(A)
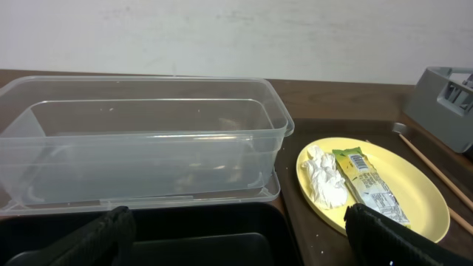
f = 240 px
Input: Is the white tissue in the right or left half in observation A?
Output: right
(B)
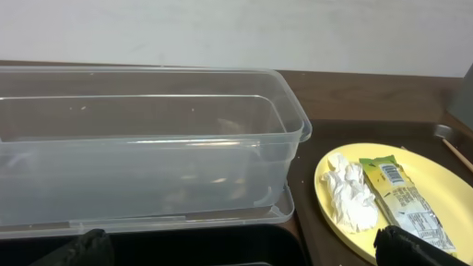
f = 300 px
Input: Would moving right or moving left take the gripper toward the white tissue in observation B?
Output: right
